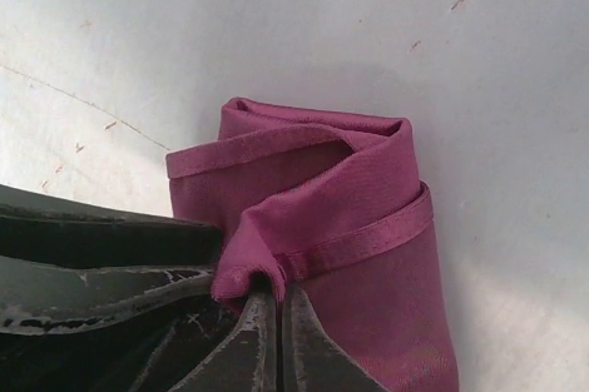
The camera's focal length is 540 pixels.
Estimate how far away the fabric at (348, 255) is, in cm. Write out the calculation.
Actual size ≈ 6.0 cm
Opposite edges: (216, 275), (435, 242)
Apparent size = √((435 - 216)² + (275 - 242)²) = 221 px
Distance from the camera = focal length × actual size / apparent size = 540 × 6.0 / 221 = 14.7 cm
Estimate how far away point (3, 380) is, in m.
0.097
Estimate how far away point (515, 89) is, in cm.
14.2
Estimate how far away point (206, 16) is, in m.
0.177
